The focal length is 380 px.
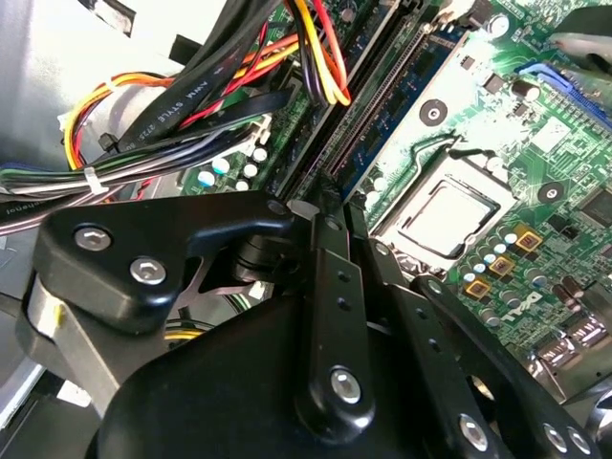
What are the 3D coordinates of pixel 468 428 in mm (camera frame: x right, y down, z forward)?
(28, 34, 64)

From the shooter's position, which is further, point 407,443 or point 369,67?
point 369,67

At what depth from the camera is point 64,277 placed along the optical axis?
66 millimetres

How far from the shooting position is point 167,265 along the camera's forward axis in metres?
0.074

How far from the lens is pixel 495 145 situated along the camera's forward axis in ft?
0.555

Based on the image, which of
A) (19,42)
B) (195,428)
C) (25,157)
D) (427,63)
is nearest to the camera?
(195,428)

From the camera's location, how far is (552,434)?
0.078 m

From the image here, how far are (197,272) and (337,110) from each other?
9.5 centimetres

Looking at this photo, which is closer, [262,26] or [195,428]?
[195,428]

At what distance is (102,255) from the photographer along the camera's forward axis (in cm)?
6.9

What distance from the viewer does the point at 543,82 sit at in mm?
155

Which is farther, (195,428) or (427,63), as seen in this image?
(427,63)

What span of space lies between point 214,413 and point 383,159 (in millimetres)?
138

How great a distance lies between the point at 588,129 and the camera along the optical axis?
165mm

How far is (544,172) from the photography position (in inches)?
6.93

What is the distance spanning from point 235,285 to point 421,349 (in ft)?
0.184

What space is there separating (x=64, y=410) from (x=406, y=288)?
0.679 feet

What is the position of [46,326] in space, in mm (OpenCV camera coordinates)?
(-50, 19, 73)

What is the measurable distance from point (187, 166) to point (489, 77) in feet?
0.410

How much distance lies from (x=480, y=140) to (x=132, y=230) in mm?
150

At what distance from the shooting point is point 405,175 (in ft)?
0.580

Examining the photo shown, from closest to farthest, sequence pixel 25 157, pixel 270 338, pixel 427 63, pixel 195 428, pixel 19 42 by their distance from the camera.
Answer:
pixel 195 428 < pixel 270 338 < pixel 427 63 < pixel 19 42 < pixel 25 157

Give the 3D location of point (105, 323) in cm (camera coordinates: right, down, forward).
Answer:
(-3.6, 1.7, 6.7)
